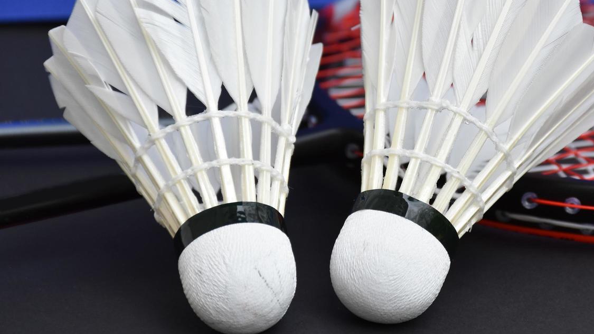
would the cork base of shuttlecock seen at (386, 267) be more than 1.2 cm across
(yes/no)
yes
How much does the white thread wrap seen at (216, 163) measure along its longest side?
Approximately 3.7 cm.
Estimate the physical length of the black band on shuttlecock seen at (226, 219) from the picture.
I'd guess 2.3 cm.
